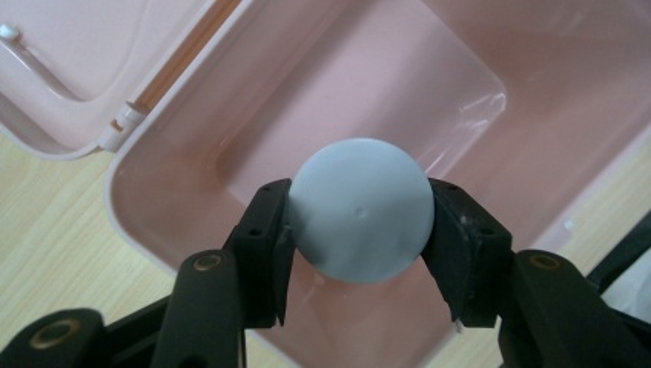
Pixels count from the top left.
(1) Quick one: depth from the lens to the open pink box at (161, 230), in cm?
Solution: 15.3 cm
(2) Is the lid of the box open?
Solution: Yes, it's open.
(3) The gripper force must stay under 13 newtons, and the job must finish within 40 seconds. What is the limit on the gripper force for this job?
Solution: 13 newtons
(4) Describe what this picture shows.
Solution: A black gripper holds a round, pale blue-grey object above an open pink plastic box on a light wood-look surface.
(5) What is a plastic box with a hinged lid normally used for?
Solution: It is used to store small items and keep them together.
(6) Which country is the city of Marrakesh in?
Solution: Morocco
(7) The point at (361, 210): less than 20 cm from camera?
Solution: Yes
